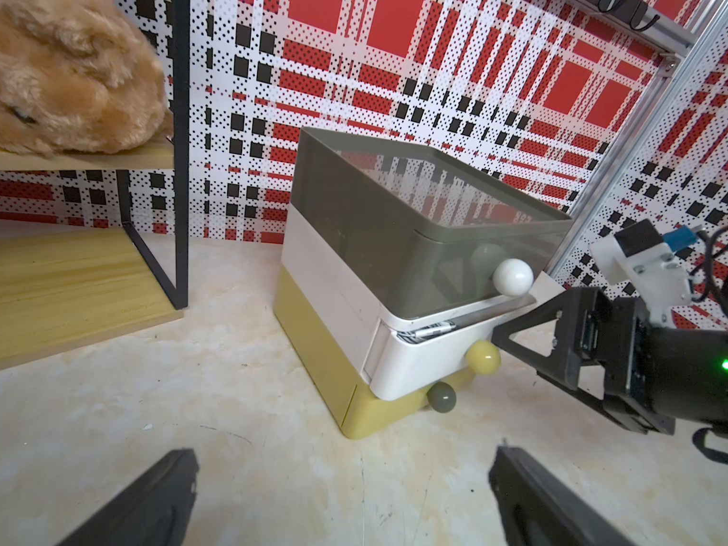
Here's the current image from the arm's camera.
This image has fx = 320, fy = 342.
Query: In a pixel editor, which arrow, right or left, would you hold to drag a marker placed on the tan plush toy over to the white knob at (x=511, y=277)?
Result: right
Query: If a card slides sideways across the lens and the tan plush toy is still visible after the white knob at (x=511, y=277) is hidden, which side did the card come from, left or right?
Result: right
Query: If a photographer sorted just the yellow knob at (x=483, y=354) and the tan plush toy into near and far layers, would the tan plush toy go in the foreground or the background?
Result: the foreground
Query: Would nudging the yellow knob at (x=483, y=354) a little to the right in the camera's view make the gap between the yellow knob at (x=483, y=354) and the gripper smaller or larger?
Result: larger
